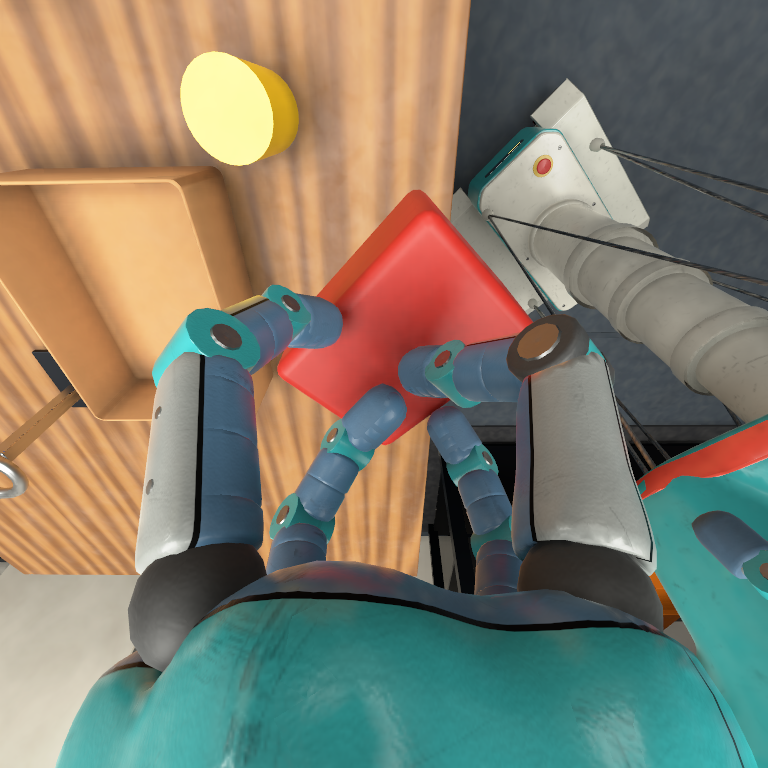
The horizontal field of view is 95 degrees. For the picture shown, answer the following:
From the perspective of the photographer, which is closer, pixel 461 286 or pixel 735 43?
pixel 461 286

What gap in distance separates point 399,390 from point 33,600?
3114mm

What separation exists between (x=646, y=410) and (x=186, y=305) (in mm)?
1935

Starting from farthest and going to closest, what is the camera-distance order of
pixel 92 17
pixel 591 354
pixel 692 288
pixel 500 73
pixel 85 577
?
pixel 85 577 → pixel 500 73 → pixel 692 288 → pixel 92 17 → pixel 591 354

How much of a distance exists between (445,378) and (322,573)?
6.2 centimetres

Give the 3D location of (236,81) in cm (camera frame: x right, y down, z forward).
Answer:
(-10.1, -20.6, 24.0)

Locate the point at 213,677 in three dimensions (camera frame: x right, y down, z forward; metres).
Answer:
(-0.013, 0.023, 0.027)

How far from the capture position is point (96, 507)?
2.331 feet

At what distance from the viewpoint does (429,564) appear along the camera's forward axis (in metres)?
2.210

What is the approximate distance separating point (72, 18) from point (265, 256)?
0.224 metres

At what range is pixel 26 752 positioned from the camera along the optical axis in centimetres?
157.9

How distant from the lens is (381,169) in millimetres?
348

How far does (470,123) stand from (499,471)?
59.22 inches

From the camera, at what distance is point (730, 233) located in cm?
117.9

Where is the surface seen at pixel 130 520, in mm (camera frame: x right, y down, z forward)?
(-531, 286, 738)

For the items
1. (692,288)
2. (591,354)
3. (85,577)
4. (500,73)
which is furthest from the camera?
(85,577)

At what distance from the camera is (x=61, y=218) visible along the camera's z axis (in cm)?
37.6

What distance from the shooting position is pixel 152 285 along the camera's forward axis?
420 mm

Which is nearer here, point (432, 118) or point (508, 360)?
point (508, 360)

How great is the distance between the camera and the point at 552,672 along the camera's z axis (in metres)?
0.031

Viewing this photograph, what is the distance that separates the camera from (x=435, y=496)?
206.2 cm

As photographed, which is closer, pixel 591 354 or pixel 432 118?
pixel 591 354

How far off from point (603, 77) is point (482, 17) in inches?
14.20
